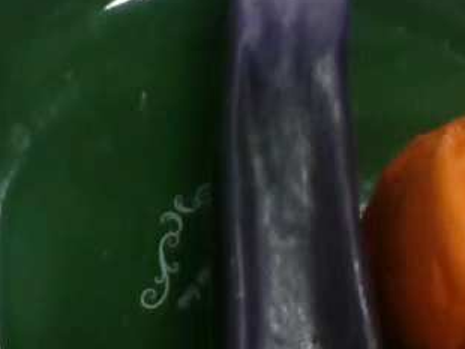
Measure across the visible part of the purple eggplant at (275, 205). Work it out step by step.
Real size: about 2.9 cm
Edge pixels: (224, 210), (356, 198)
Apparent size = sqrt((356 - 224)^2 + (210 - 198)^2) = 133 px
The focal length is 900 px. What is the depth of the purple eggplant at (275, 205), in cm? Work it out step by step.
Distance from the camera = focal length * real size / apparent size = 900 * 2.9 / 133 = 19.6 cm
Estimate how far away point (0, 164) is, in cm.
24.5
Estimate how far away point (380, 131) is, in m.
0.246
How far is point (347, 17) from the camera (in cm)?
22.1
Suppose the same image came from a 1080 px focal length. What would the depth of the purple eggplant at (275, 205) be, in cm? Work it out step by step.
Distance from the camera = focal length * real size / apparent size = 1080 * 2.9 / 133 = 23.5 cm
